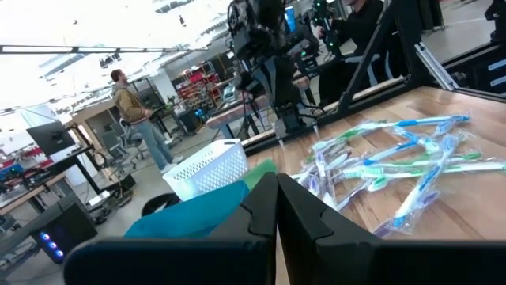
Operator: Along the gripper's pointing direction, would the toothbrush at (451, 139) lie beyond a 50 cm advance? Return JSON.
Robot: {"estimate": false}
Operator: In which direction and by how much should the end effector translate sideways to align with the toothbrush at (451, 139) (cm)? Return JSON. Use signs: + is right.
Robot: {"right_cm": 29.4}
